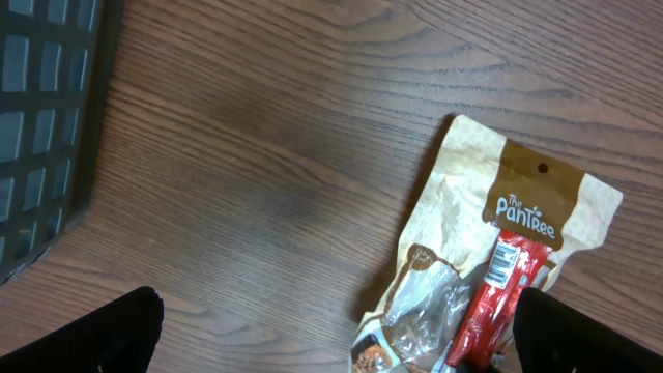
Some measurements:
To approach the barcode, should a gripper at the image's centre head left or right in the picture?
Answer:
Right.
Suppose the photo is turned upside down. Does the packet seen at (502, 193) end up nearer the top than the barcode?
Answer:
No.
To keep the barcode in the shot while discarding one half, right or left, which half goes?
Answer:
Left.
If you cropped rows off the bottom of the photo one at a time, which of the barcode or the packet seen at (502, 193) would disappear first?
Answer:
The barcode.
